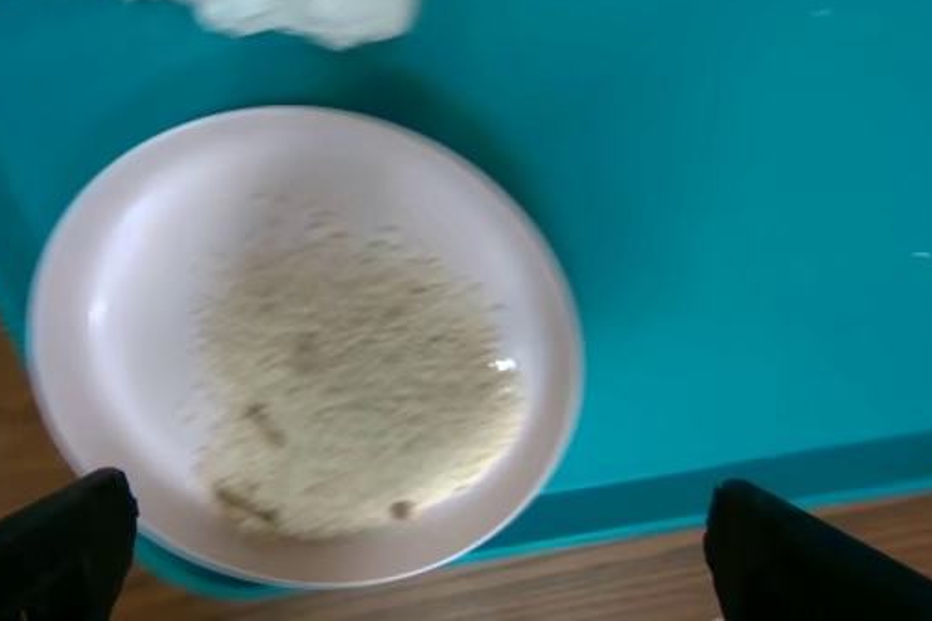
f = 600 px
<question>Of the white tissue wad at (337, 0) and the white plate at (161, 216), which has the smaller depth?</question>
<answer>white tissue wad</answer>
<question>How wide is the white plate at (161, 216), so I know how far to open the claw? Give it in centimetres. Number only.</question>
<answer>18.5</answer>
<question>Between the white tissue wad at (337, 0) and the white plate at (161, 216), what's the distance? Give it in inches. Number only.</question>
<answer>3.5</answer>
